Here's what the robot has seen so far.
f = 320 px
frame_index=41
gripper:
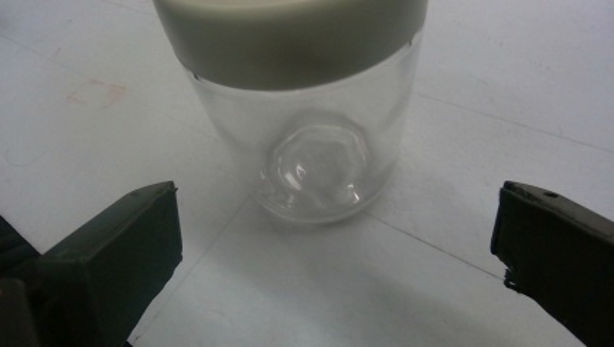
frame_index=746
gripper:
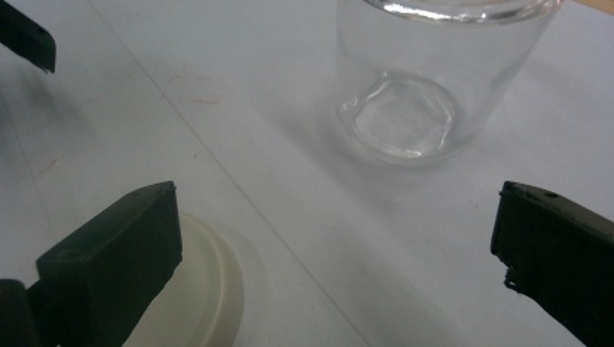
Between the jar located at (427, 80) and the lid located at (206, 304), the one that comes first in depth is the lid.
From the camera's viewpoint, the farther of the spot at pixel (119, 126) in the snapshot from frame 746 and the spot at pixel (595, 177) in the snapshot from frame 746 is the spot at pixel (119, 126) in the snapshot from frame 746.
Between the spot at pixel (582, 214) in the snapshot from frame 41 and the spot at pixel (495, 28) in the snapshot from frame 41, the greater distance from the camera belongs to the spot at pixel (495, 28) in the snapshot from frame 41.
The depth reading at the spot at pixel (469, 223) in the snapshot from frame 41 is 15.5 cm.
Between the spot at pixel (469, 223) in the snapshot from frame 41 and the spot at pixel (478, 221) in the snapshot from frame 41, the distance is 0.4 cm.
